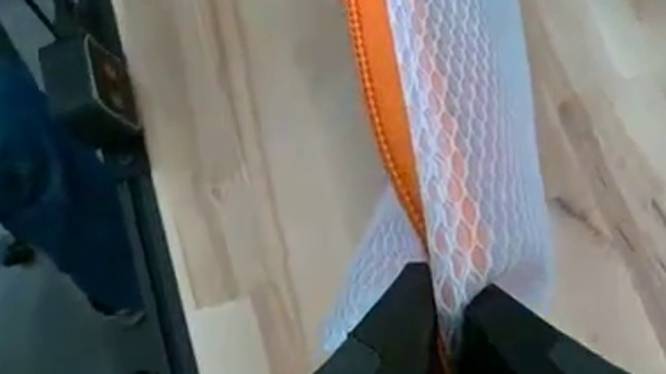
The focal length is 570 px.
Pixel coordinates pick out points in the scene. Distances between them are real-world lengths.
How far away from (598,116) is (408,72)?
0.829 feet

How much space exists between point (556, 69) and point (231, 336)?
0.768ft

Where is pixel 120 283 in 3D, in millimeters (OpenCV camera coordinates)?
(-335, 153, 932)

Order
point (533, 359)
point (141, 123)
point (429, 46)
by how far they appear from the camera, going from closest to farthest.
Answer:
point (533, 359)
point (429, 46)
point (141, 123)

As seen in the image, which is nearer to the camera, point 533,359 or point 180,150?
point 533,359

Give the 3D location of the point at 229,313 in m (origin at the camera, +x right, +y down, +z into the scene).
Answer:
(-0.054, 0.067, 0.308)

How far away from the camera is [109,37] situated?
14.17 inches

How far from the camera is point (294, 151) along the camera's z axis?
326 mm

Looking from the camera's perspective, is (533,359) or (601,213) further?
(601,213)

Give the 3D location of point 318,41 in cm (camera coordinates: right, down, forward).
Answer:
(-0.8, -8.7, 34.2)

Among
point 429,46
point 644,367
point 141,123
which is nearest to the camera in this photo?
point 429,46

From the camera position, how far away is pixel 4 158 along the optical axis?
0.529m

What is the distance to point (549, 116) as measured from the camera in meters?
0.313

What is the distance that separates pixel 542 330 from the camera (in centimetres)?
7.3

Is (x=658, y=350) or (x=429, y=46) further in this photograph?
(x=658, y=350)

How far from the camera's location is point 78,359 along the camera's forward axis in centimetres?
114.1

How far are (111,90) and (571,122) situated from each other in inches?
9.89

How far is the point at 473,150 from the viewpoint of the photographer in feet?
0.323

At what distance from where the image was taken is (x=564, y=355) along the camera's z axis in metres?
0.067

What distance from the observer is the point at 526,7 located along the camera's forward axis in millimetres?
332

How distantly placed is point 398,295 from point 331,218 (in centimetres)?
22.6

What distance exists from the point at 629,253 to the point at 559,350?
10.11 inches

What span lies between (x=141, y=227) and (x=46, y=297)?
39.33 inches
